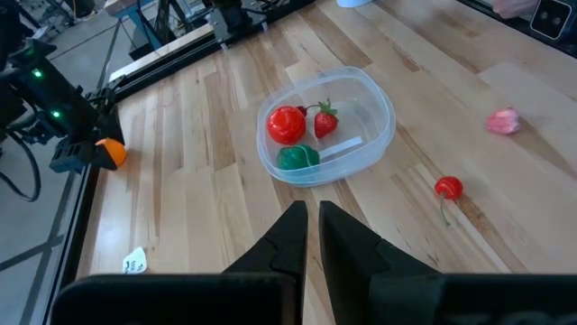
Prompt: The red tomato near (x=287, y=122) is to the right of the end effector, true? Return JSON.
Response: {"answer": false}

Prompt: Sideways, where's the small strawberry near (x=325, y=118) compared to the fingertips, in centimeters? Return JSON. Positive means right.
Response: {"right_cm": 3.6}

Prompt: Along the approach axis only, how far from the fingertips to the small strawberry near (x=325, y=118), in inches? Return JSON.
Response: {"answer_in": 11.7}

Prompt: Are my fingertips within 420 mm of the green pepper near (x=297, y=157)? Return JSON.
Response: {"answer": true}

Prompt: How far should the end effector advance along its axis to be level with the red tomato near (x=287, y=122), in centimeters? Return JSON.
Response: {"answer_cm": 29.6}

